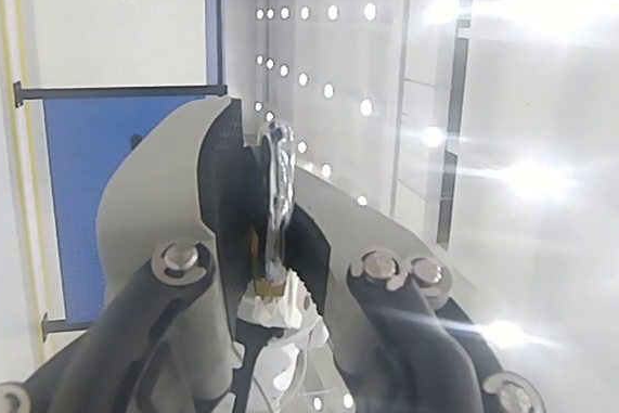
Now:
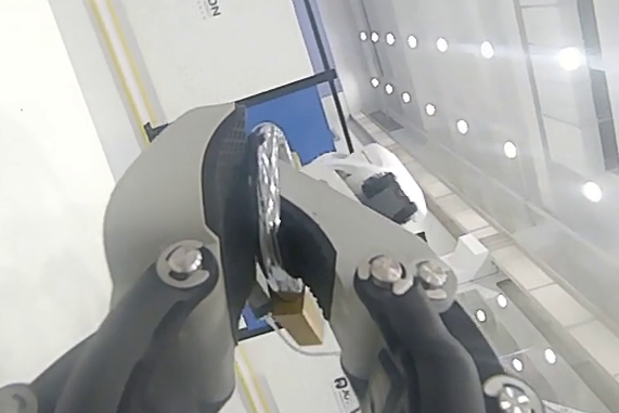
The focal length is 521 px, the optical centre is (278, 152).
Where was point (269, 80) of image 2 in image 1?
[160, 76]
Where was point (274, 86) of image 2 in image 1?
[166, 84]
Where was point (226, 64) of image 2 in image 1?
[120, 47]
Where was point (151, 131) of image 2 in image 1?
[21, 92]
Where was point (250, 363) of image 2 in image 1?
hidden
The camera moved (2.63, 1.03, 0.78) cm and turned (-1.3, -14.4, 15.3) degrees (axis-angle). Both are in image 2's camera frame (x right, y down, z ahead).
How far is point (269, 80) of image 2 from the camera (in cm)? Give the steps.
Same point in image 1: (160, 76)
Lens distortion: small
Without the rotation = (160, 76) rotated by (1.3, 14.4, -15.3) degrees = (274, 82)
Shift in x = 274 − 269 = 5 px, too small to triangulate
Depth ≈ 322.3 cm
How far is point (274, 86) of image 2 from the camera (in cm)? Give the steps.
Same point in image 1: (166, 84)
Lens distortion: small
Without the rotation = (166, 84) rotated by (1.3, 14.4, -15.3) degrees = (282, 88)
Shift in x = 282 − 274 = 8 px, too small to triangulate
Depth ≈ 323.5 cm
